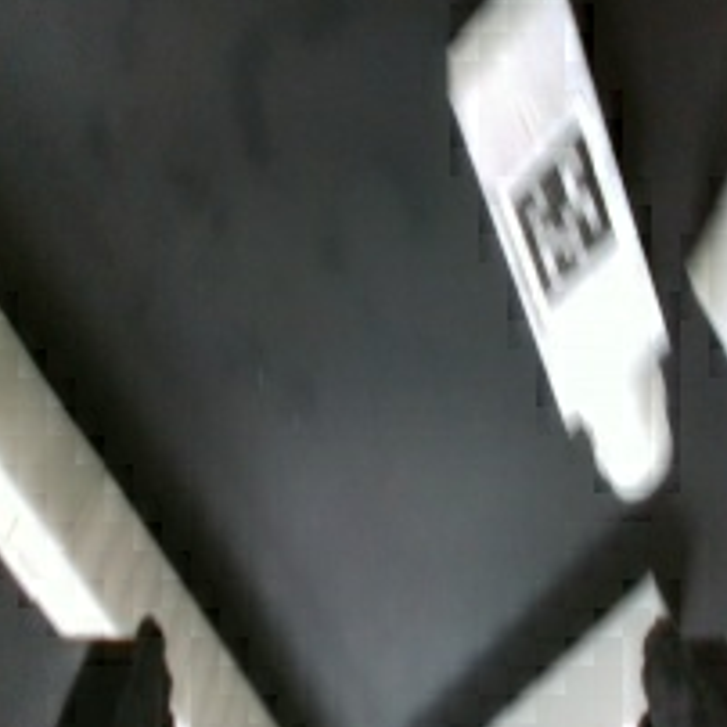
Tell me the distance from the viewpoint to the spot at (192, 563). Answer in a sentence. The spot at (192, 563) sits about 24.1 cm away.
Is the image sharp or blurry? blurry and low resolution
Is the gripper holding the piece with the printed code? no, it isn't
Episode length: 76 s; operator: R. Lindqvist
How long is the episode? 76 s
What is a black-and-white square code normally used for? being read by a camera
